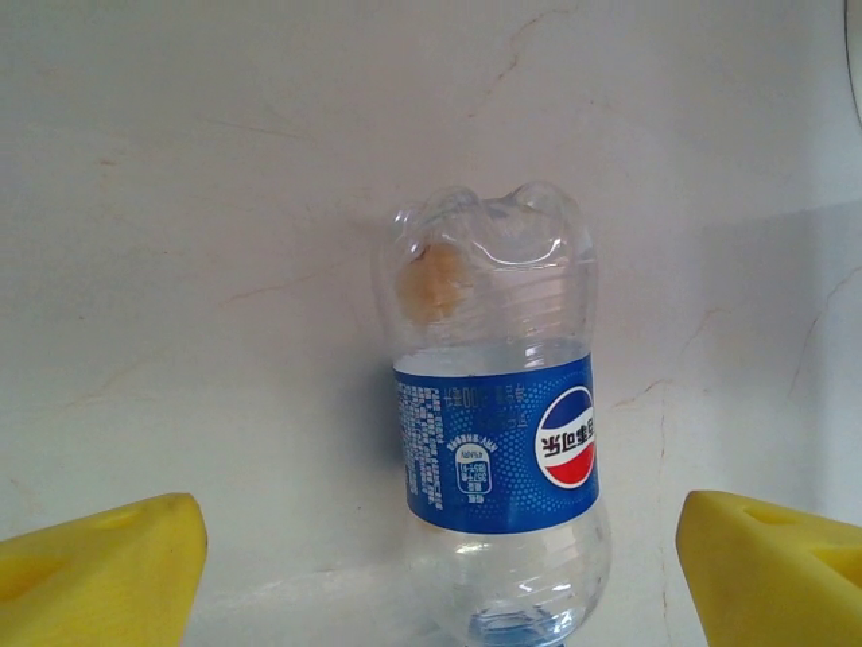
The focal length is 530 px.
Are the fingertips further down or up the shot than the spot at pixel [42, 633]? Up.
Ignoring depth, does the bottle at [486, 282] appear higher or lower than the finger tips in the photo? Higher.
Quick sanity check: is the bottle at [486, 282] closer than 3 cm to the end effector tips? No.
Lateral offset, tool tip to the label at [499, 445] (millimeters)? 15 mm to the right.
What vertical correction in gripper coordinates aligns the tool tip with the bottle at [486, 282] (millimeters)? 23 mm up.
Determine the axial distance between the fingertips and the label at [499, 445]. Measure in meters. About 0.035 m.
